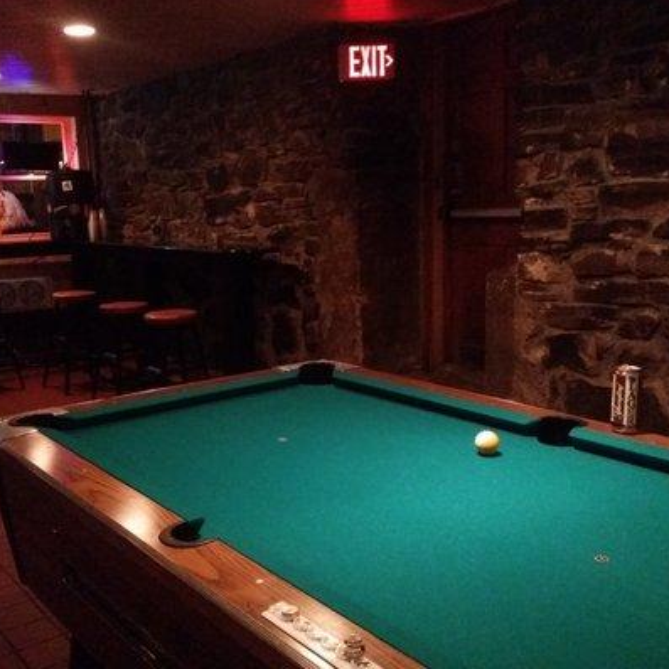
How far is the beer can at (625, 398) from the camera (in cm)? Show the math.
Edge pixels: (627, 363), (621, 432)
Actual span ≈ 17.1 cm
Apparent span = √((627 − 621)² + (432 − 363)²) = 69 px
Focal length ≈ 770 px
Depth = focal length × actual span ÷ apparent span = 770 × 17.1 ÷ 69 = 190.8 cm
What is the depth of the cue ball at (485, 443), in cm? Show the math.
Edge pixels: (487, 429), (487, 456)
Actual span ≈ 6.6 cm
Apparent span = 456 − 429 = 27 px
Depth = focal length × actual span ÷ apparent span = 770 × 6.6 ÷ 27 = 188.2 cm
